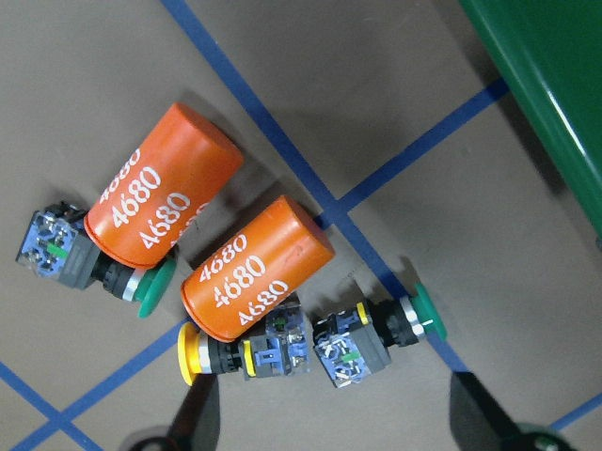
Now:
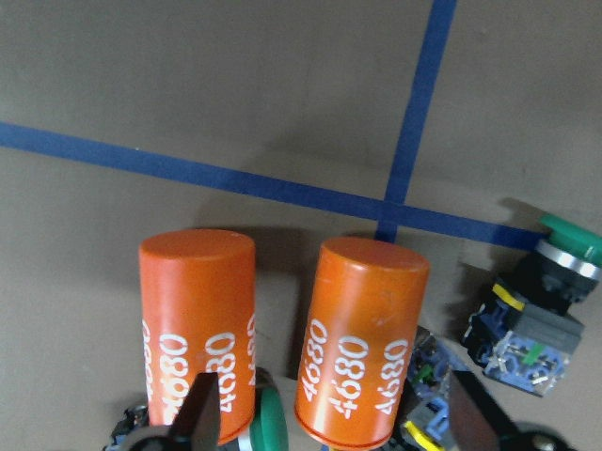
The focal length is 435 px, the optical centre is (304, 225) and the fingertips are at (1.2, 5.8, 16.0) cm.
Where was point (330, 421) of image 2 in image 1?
[204, 301]
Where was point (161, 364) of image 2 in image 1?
[131, 184]
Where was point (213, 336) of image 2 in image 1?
[178, 193]
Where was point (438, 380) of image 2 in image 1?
[285, 330]
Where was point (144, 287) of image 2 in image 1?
[157, 129]
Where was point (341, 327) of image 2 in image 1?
[257, 249]
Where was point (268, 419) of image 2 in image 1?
[160, 278]
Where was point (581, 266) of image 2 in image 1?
[416, 325]
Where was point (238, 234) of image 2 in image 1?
[236, 147]
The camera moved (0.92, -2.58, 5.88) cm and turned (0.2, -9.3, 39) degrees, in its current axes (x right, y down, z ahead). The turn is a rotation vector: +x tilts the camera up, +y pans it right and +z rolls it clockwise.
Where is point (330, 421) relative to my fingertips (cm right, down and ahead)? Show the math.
In image 1: (204, 301)
Lens distortion: small
With the camera's turn undone = (204, 301) rotated by (-0.2, 9.3, -39) degrees = (340, 324)
Disparity in y = 324 - 421 = -97 px
Pixels from centre = 324 - 225 = 99 px
Depth = (focal length * move down - pixels from centre * move ahead) / disparity = (435 * (-2.58) - 99 * 5.88) / (-97) = (-1122.3 - 582.12) / (-97) = -1704.42 / (-97) = 17.6 cm
Right of the camera = (x - centre x) * depth / focal length = (330 - 304) * 17.6 / 435 = 1.1 cm
Down from the camera = (y - centre y) * depth / focal length = (421 - 225) * 17.6 / 435 = 7.9 cm
Offset = (right, down, depth) - fingertips = (1.1, 7.9, 17.6) - (1.2, 5.8, 16.0) = (-0.1, 2.1, 1.6) cm
Between the fingers? no
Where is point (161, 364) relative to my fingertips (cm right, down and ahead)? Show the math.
In image 1: (131, 184)
Lens distortion: small
With the camera's turn undone = (131, 184) rotated by (-0.2, 9.3, -39) degrees = (216, 277)
Disparity in y = 277 - 364 = -87 px
Pixels from centre = 277 - 225 = 52 px
Depth = (focal length * move down - pixels from centre * move ahead) / disparity = (435 * (-2.58) - 52 * 5.88) / (-87) = (-1122.3 - 305.76) / (-87) = -1428.06 / (-87) = 16.4 cm
Right of the camera = (x - centre x) * depth / focal length = (161 - 304) * 16.4 / 435 = -5.4 cm
Down from the camera = (y - centre y) * depth / focal length = (364 - 225) * 16.4 / 435 = 5.2 cm
Offset = (right, down, depth) - fingertips = (-5.4, 5.2, 16.4) - (1.2, 5.8, 16.0) = (-6.6, -0.6, 0.4) cm
Between the fingers? no
